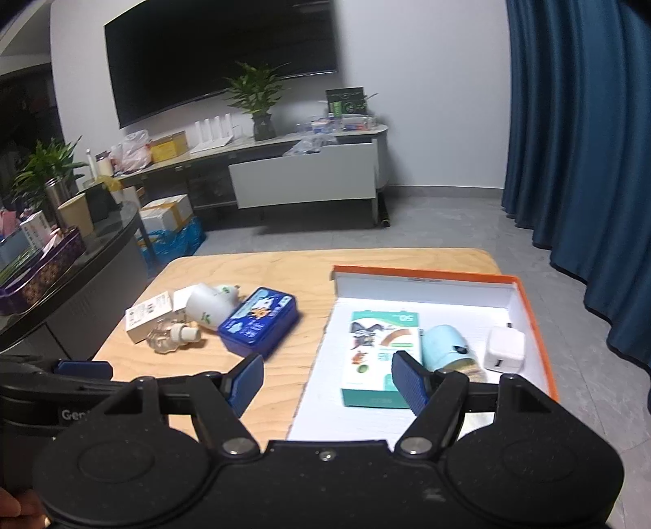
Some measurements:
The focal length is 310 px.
- what is distance of the blue tin to the camera
- About 0.311 metres from the camera.
- Estimate the actual length of the blue tin.
- It's 0.093 metres long.
- How far away from the viewer does the orange-rimmed box sit?
- 0.336 metres.
